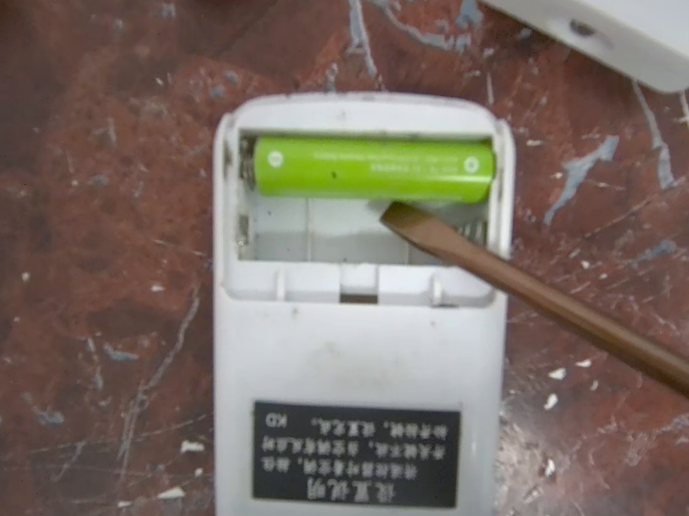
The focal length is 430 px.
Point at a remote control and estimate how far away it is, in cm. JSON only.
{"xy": [359, 346], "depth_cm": 7.5}
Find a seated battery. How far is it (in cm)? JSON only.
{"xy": [372, 170], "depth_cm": 7.4}
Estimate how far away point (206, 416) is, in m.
0.095
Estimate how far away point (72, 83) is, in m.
0.088
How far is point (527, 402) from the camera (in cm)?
9.6
